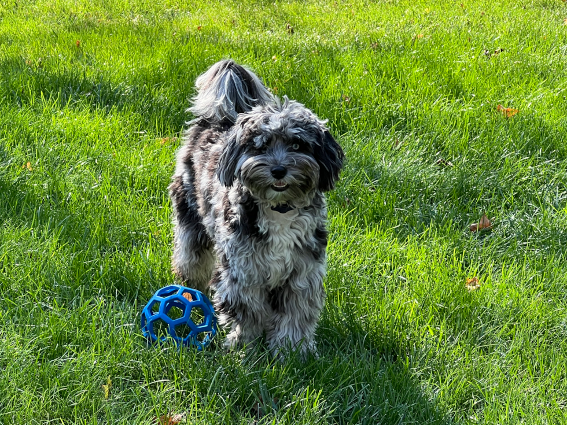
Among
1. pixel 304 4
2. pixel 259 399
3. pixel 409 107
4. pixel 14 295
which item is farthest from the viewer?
pixel 304 4

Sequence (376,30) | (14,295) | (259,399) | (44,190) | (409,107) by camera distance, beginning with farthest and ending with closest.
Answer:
(376,30)
(409,107)
(44,190)
(14,295)
(259,399)

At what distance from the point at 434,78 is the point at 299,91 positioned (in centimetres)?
144

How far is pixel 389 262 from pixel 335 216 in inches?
23.2

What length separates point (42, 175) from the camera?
497 centimetres

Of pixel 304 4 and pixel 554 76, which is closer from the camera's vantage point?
pixel 554 76

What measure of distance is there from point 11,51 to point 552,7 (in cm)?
801

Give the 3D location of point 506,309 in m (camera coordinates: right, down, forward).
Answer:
(1.40, 0.61, 3.84)

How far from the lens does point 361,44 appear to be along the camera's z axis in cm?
770

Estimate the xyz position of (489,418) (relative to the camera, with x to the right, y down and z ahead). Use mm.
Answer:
(1025, 1027, 3059)

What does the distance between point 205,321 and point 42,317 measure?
92 centimetres

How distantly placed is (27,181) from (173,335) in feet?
7.27

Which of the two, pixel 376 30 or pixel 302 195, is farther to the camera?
pixel 376 30

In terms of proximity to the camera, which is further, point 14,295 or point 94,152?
point 94,152

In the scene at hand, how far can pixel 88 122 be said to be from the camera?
5.76 meters

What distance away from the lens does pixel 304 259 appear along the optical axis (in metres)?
3.42

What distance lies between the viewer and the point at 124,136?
5730 mm

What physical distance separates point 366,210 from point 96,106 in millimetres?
3074

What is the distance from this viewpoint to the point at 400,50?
7332 mm

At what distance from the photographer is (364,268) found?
4.21 m

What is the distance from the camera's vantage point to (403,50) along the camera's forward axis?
288 inches

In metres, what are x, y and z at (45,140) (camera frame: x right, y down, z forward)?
(-2.11, -0.64, 5.44)

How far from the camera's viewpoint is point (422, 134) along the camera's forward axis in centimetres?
573
